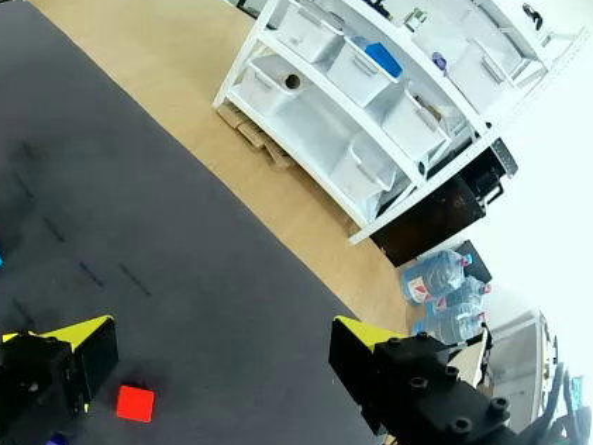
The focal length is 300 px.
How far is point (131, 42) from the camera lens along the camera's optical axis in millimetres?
1464

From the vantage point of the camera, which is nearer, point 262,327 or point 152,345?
point 152,345

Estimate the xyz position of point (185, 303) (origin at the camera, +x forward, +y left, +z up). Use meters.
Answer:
(0.296, 0.117, -0.088)

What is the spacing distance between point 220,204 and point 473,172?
145.2cm

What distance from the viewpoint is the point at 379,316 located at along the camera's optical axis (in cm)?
147.7

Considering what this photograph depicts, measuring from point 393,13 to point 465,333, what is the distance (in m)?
1.628

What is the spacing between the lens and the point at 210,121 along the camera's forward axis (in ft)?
4.851

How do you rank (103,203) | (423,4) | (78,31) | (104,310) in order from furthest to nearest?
(78,31)
(423,4)
(103,203)
(104,310)

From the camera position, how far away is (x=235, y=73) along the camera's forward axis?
1.392m

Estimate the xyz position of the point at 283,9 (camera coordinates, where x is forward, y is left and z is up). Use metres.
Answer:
(2.417, 0.013, 2.111)

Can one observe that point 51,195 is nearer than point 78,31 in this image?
Yes

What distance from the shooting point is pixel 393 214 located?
144.1 centimetres

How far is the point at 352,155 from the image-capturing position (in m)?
1.388

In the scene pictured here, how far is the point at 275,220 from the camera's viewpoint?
1394mm

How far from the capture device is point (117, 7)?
159.1 centimetres

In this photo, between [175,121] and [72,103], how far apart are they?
1119mm

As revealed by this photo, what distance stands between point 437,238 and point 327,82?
0.994 metres

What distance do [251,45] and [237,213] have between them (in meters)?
1.218

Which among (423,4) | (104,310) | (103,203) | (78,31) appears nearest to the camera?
(104,310)

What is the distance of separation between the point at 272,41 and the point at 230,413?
4.628 ft

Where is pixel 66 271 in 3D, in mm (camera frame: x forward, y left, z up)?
(231, 226, -52)

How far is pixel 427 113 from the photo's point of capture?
112.2cm

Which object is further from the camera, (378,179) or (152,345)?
(378,179)
